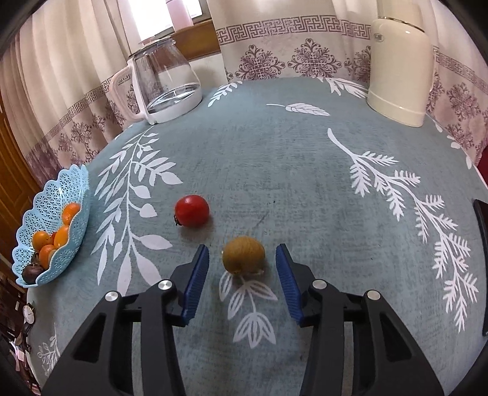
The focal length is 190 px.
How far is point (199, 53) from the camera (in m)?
0.44
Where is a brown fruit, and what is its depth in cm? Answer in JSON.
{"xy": [243, 254], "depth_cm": 11.5}
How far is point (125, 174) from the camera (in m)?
0.25
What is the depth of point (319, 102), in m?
0.27
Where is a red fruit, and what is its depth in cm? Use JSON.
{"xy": [192, 211], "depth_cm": 15.1}
